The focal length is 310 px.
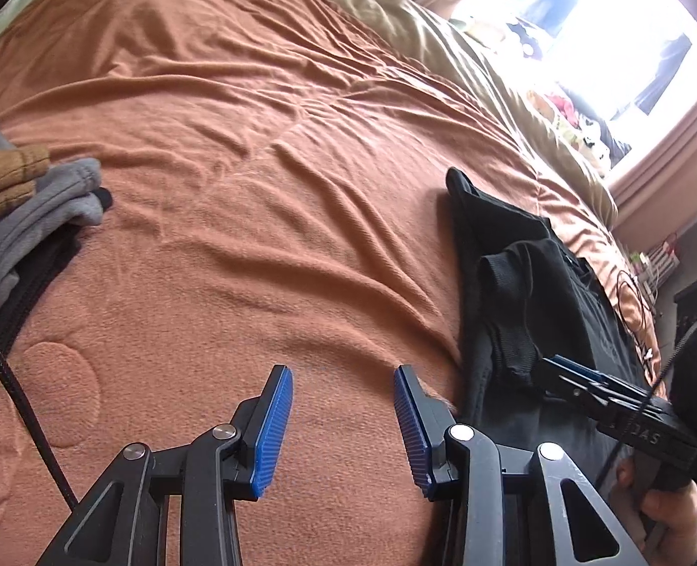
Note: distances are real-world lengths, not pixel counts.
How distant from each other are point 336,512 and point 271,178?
22.9 centimetres

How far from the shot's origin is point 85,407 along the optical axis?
0.306ft

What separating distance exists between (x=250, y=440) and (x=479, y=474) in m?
0.06

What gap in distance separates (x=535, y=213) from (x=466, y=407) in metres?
0.46

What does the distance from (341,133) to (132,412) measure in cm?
32.7

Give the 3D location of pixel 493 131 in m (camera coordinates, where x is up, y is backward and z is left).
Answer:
(0.328, -0.561, -0.314)

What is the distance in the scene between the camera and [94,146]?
0.518 ft

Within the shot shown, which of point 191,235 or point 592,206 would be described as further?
point 592,206

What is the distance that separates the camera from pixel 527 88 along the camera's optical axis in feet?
3.53

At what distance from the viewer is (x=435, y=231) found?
296 millimetres

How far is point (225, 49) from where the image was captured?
0.28 meters

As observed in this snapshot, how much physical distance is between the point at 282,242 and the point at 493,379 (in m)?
0.17

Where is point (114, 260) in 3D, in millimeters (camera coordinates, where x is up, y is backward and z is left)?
(14, -137, 130)

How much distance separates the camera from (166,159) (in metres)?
0.19

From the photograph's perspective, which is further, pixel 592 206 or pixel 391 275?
pixel 592 206

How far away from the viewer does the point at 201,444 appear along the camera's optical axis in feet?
0.22

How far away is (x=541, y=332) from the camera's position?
0.778 ft

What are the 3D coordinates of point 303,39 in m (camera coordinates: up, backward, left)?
(0.407, -0.396, 0.070)

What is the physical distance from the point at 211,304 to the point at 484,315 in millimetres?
189

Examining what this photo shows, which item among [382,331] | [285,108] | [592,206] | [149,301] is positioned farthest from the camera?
[592,206]

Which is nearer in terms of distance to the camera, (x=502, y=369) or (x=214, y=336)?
(x=214, y=336)

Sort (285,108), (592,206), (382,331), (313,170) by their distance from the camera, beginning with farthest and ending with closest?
1. (592,206)
2. (285,108)
3. (313,170)
4. (382,331)

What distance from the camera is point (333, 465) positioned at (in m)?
0.14
